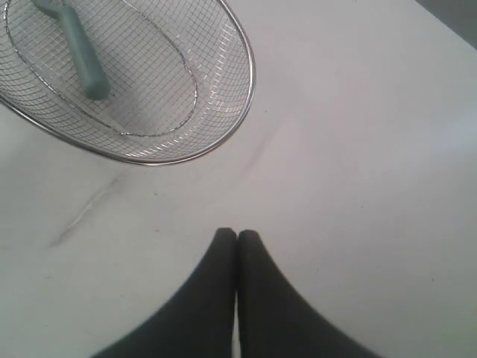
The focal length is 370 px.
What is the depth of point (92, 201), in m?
0.340
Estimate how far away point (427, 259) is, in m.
0.411
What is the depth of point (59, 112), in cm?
35.7
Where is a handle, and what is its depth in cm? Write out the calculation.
Position in the image: (97, 87)
Edge pixels: (72, 57), (93, 48)
Apparent size = √((93 - 72)² + (57 - 48)²) = 23 px
Real size ≈ 2.1 cm
Distance from the camera = focal length · real size / apparent size = 370 · 2.1 / 23 = 33.8 cm
